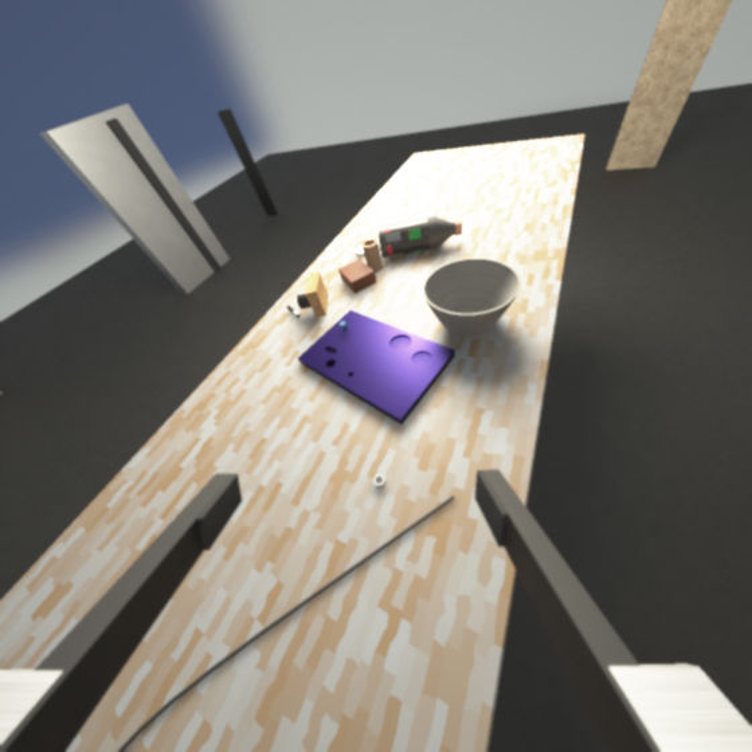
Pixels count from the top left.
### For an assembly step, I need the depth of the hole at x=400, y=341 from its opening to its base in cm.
0.6

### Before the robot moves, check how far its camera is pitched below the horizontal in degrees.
50

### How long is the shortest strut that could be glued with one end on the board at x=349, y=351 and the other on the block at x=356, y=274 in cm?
6.4

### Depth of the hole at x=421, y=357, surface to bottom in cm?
0.5

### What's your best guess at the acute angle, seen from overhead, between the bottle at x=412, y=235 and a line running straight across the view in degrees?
2

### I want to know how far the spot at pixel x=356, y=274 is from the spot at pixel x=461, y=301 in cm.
21.8

